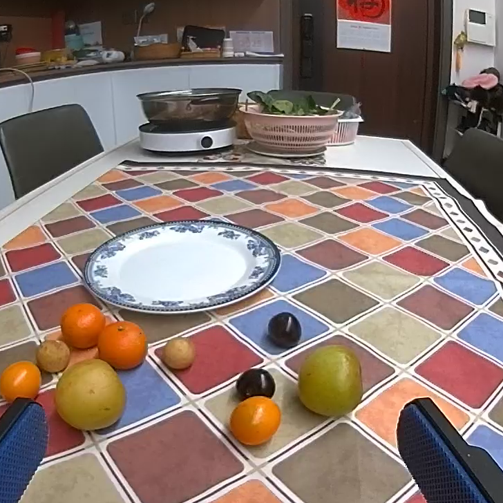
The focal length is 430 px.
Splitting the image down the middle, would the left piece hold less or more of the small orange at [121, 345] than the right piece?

More

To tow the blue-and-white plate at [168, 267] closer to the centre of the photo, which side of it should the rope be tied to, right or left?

Right

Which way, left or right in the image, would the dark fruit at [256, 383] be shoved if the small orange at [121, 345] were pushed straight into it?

Right

